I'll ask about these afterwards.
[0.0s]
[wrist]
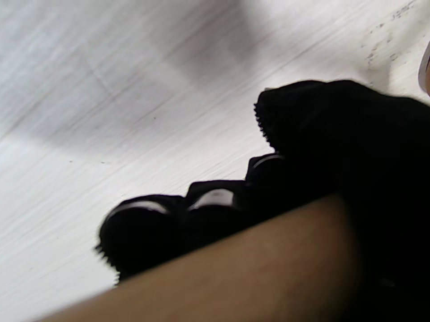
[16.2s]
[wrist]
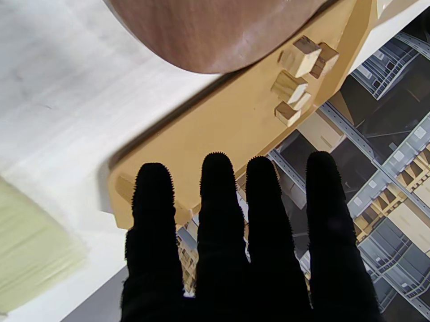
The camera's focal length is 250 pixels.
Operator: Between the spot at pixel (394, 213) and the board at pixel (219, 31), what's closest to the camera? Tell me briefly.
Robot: Should be the board at pixel (219, 31).
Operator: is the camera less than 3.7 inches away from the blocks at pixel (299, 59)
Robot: no
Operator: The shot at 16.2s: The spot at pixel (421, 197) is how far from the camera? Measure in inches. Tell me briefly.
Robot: Roughly 18.5 inches from the viewpoint.
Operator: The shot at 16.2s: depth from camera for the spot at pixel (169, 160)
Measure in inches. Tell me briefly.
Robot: Around 9.6 inches.
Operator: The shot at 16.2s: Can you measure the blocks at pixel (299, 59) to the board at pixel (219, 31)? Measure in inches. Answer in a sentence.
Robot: That's roughly 4.3 inches.
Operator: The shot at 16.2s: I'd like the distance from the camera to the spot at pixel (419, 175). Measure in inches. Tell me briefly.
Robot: Around 18.8 inches.
